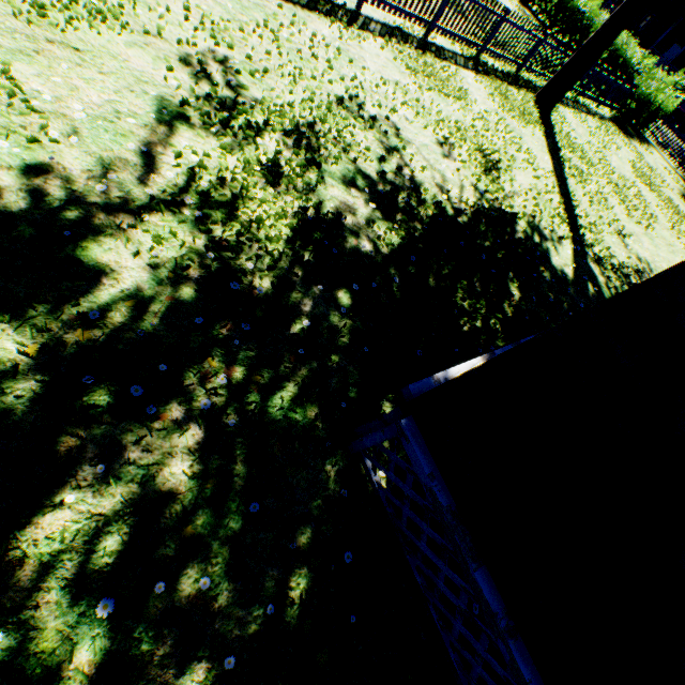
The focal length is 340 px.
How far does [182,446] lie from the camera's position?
2721 millimetres

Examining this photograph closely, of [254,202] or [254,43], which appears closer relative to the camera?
[254,202]

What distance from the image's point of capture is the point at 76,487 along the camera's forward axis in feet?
7.67

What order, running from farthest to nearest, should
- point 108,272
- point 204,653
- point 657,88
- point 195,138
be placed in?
point 657,88
point 195,138
point 108,272
point 204,653

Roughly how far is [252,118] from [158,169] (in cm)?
181

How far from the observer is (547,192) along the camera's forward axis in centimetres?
864

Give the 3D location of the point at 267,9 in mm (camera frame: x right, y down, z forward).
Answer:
(-1449, -6403, 6578)

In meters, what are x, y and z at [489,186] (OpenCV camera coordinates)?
(3.20, -3.38, 7.44)

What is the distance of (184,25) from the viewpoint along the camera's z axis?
5.20 meters

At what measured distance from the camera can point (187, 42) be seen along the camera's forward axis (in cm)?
498

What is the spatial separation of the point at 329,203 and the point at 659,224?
14173 mm

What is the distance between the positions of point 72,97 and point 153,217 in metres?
1.72

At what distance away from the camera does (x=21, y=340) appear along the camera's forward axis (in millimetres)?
2510

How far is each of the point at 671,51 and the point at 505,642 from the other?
60424 mm

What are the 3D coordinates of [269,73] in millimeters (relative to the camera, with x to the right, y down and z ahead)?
(-1204, -4421, 5625)

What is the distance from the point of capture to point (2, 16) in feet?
12.5

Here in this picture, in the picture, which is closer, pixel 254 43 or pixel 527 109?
pixel 254 43

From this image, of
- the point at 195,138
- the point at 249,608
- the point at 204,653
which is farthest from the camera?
the point at 195,138

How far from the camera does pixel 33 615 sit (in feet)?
6.59

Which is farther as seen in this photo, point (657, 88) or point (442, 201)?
point (657, 88)

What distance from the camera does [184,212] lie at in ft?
12.2

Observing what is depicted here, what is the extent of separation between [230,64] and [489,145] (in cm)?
633

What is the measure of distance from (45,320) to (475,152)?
8.44 metres
